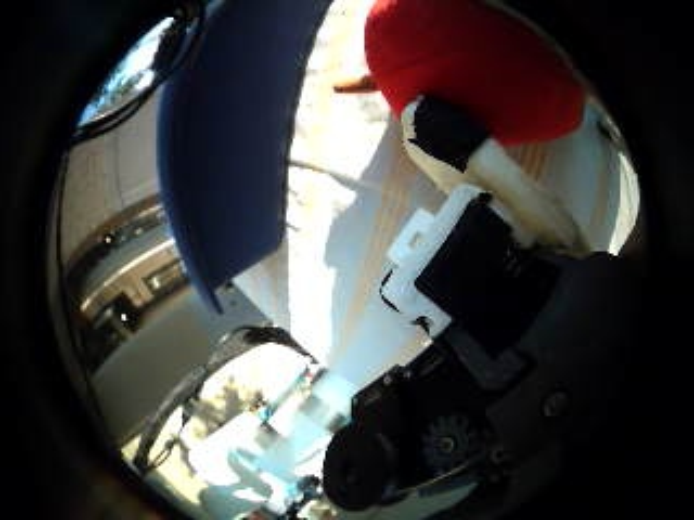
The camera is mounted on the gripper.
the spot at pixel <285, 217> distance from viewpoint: 16 centimeters
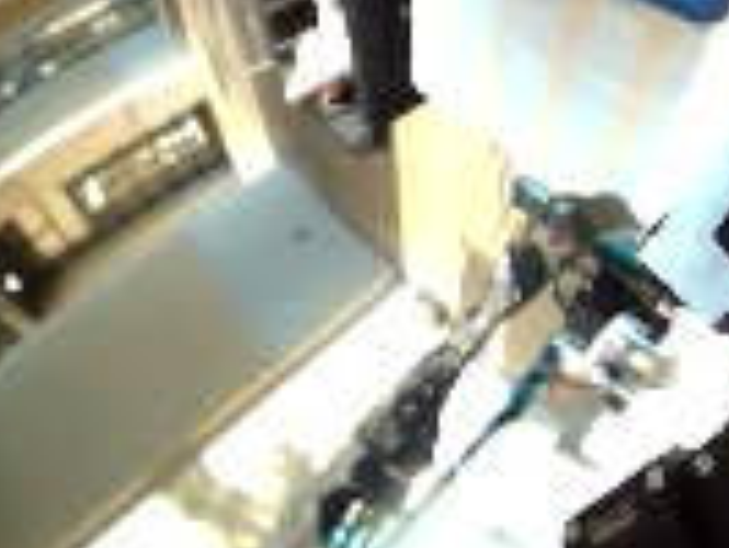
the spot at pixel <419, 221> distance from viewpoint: 267 centimeters
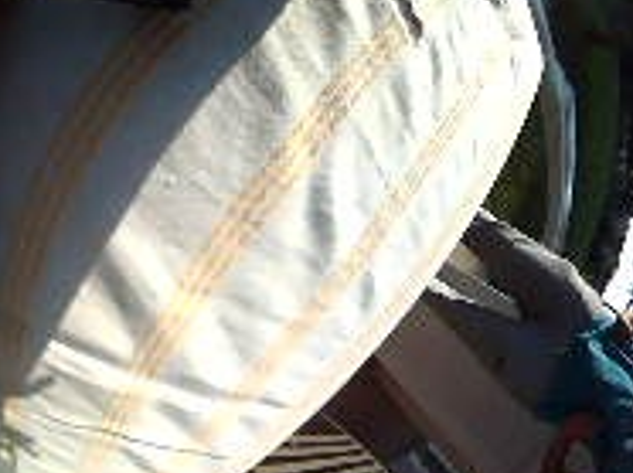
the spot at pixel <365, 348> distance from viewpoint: 18 centimeters
